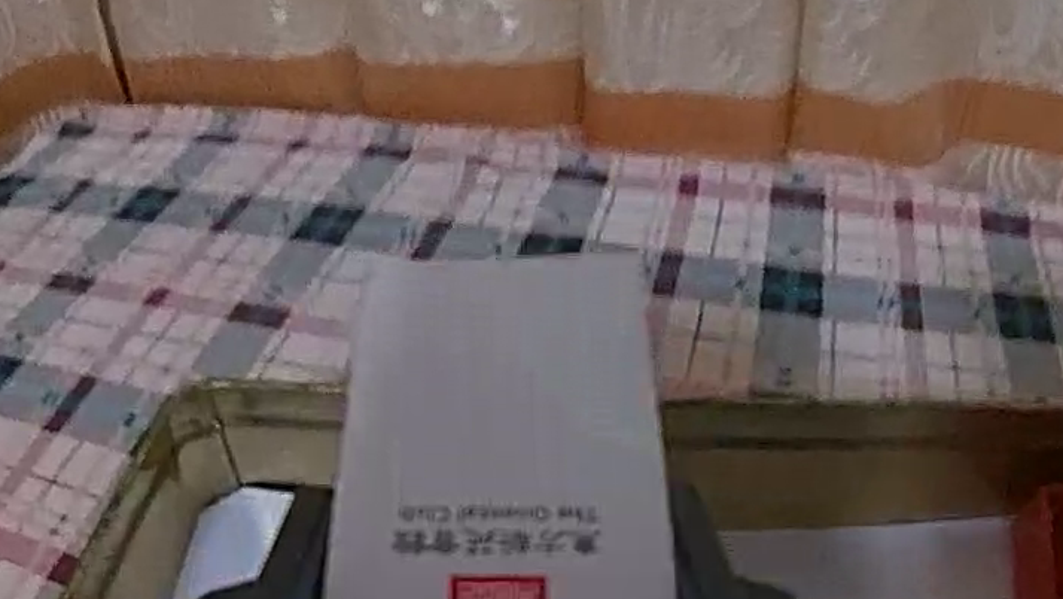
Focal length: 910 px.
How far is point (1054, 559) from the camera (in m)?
0.166
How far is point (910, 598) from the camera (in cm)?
18.8
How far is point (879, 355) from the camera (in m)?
0.266
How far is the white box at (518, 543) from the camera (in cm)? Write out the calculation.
Actual size ≈ 4.0 cm
Endpoints: (328, 551), (672, 537)
Size in the image = √((672 - 328)² + (551 - 537)²) = 344 px
Depth = focal length · actual size / size in the image = 910 · 4.0 / 344 = 10.6 cm
